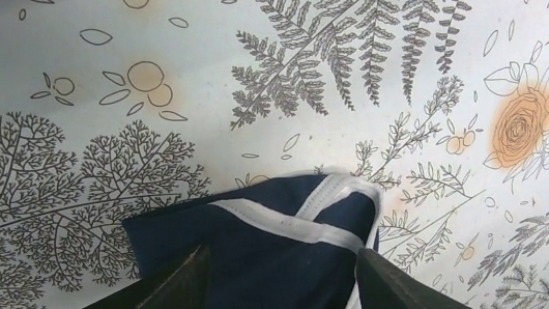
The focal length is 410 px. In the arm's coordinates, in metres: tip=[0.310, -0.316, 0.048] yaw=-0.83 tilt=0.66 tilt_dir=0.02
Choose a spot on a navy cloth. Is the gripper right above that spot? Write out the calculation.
Navy cloth: pixel (279, 293)
Going straight down, the gripper lands at: (263, 237)
Offset right in the picture ≈ 0.006 m
Offset up in the picture ≈ -0.027 m
Picture right, in the arm's axes = (cos(yaw), sin(yaw)) = (cos(-0.83), sin(-0.83)) = (0.675, -0.738)
Picture up, in the arm's axes = (-sin(yaw), cos(yaw)) = (0.738, 0.675)
Move = offset right × picture right + offset up × picture up = 0.006 × (0.675, -0.738) + (-0.027) × (0.738, 0.675) = (-0.016, -0.023) m
Goal = tip + move = (0.310, -0.316) + (-0.016, -0.023) = (0.294, -0.339) m
Distance to move = √((-0.016)² + (-0.023)²) = 0.028 m
Lined up (within 0.02 m)? 0.028 ≥ 0.02, so no
